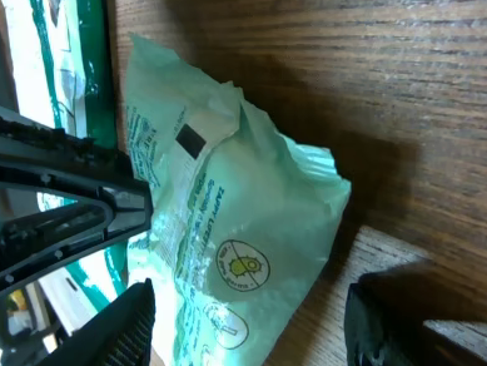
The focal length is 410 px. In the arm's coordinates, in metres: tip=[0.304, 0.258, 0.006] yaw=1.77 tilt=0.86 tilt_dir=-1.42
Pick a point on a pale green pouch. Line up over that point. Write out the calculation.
Pale green pouch: at (249, 191)
Going straight down, the gripper lands at: (249, 302)
Offset right in the picture ≈ 0.000 m
Offset up in the picture ≈ 0.030 m
Picture right, in the arm's axes = (cos(yaw), sin(yaw)) = (cos(1.77), sin(1.77)) = (-0.198, 0.980)
Picture up, in the arm's axes = (-sin(yaw), cos(yaw)) = (-0.980, -0.198)
Move = offset right × picture right + offset up × picture up = 0.000 × (-0.198, 0.980) + 0.030 × (-0.980, -0.198) = (-0.029, -0.006) m
Target = tip + move = (0.304, 0.258) + (-0.029, -0.006) = (0.275, 0.252) m
Length of the move = √((-0.029)² + (-0.006)²) = 0.030 m
Lined up before moving (within 0.02 m)? 0.030 ≥ 0.02, so no
